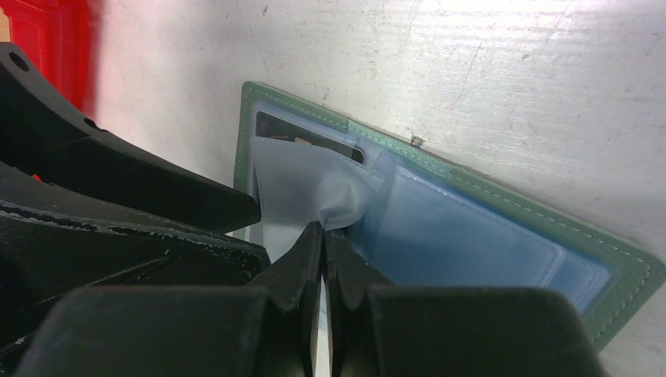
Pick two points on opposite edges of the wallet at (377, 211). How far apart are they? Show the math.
Real size ≈ 16.9 cm
Opposite edges: (236, 161), (639, 306)
Size in the image = √((639 - 236)² + (306 - 161)²) = 428 px
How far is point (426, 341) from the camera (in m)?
0.030
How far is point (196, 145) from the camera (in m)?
0.207
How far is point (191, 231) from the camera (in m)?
0.115
